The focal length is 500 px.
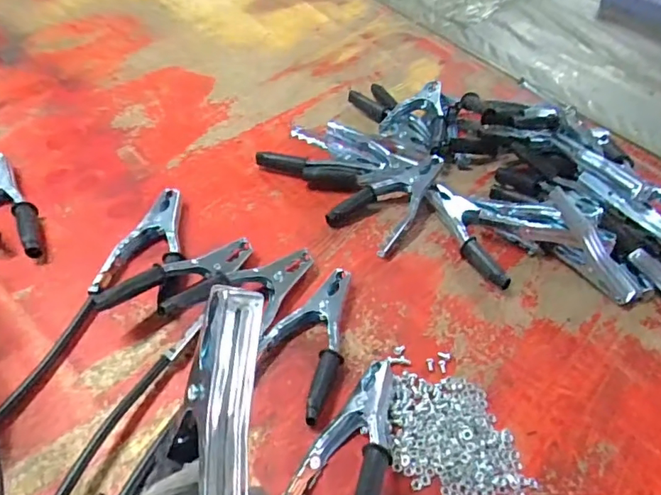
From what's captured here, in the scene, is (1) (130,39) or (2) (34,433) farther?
(1) (130,39)

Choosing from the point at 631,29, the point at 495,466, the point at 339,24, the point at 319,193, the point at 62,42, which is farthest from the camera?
the point at 631,29

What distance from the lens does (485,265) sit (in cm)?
50.7

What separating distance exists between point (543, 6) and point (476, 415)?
0.827 meters

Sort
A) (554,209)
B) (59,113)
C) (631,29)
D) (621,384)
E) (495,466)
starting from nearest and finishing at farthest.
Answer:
(495,466) → (621,384) → (554,209) → (59,113) → (631,29)

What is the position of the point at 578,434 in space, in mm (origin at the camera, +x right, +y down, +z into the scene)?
(212, 160, 414)

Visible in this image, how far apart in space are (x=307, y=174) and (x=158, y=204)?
0.163 metres

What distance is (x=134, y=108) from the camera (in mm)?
657

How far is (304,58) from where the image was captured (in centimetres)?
76.2

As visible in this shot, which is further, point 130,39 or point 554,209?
point 130,39

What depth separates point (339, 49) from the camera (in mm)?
789

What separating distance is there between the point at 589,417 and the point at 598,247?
17.1 cm

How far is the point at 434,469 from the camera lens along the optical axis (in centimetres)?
38.9

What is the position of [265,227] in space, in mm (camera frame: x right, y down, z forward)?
(-69, -22, 542)

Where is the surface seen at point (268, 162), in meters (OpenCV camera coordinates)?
(-0.073, -0.100, 0.587)

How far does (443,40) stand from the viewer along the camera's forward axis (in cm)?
81.8

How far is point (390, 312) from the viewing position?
1.584 feet

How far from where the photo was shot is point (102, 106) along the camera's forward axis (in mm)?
656

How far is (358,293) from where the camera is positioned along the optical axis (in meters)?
0.491

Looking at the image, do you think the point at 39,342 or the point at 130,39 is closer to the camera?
the point at 39,342

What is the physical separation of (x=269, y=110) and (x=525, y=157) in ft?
1.099

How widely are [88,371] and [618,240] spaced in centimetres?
52.5

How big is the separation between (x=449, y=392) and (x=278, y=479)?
161 millimetres
